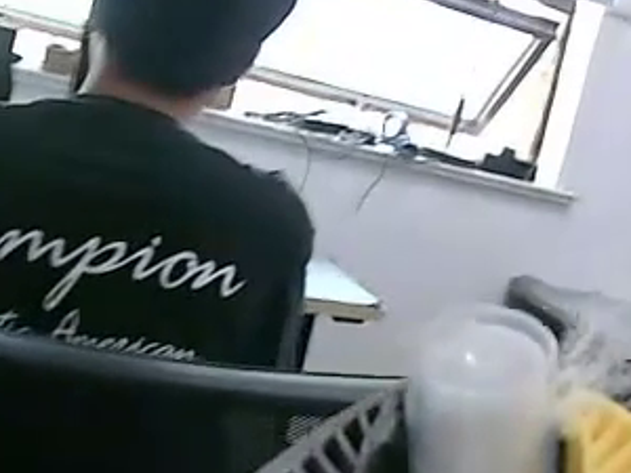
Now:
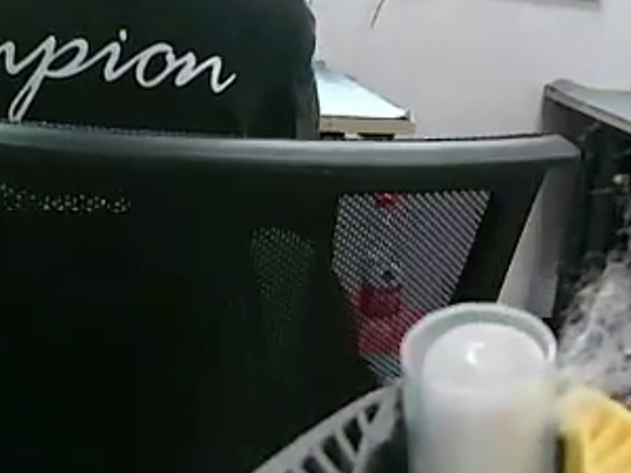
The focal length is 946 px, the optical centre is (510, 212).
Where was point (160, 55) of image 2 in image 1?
[185, 261]
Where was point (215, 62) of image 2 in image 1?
[230, 269]
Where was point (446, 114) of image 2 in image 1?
[416, 294]
